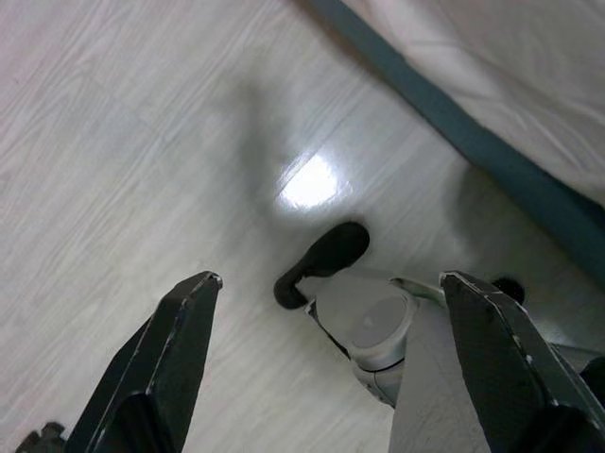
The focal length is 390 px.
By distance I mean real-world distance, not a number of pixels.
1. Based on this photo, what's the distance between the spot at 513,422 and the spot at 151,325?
76 mm.
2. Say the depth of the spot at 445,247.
626 mm.
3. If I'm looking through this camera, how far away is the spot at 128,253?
636 mm.
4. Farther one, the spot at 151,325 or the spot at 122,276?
The spot at 122,276.
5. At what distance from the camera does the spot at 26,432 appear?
671 mm.
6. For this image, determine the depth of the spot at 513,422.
75 mm.
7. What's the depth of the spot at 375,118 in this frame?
605 mm.
